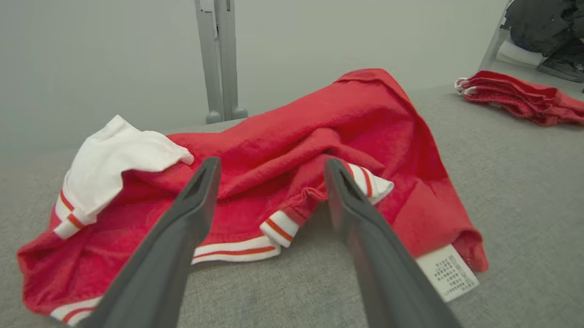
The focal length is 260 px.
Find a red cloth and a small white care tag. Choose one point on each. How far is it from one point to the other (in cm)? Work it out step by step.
Red cloth: pixel (535, 102), depth ≈ 34.9 cm
Small white care tag: pixel (450, 275), depth ≈ 16.5 cm
Gap across the image ≈ 30.1 cm
Depth gap = 34.9 - 16.5 = 18.4 cm
Distance = sqrt(gap across the image^2 + depth gap^2) = sqrt(30.1^2 + 18.4^2) = 35.3 cm
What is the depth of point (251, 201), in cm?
21.0
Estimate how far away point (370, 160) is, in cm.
19.5
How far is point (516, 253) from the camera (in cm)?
18.8
